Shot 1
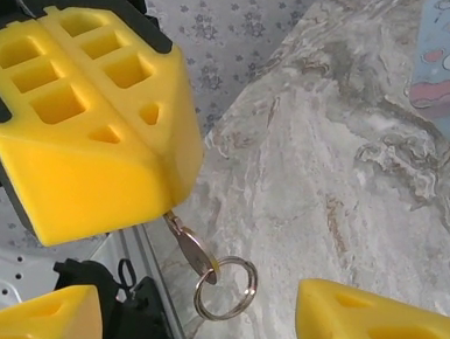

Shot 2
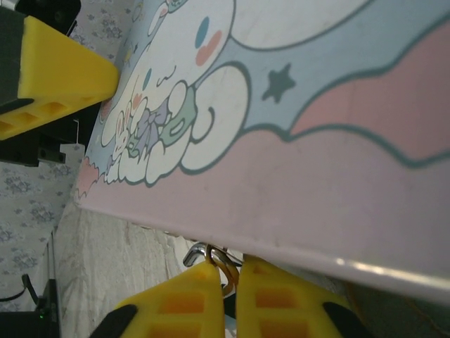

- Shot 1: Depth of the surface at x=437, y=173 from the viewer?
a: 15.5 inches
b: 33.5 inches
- a
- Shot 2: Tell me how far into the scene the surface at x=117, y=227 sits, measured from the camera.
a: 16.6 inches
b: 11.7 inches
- b
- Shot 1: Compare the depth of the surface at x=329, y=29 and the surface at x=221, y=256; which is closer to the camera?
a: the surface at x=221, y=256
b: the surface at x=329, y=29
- a
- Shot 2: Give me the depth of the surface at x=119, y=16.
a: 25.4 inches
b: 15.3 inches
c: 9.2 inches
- a
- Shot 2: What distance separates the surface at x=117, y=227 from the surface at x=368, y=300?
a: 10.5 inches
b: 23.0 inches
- a
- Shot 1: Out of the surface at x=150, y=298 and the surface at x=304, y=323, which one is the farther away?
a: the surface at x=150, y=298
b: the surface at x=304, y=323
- a
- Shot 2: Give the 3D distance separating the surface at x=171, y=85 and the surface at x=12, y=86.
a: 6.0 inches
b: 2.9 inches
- b
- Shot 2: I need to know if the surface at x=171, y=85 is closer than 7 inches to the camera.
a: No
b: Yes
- b
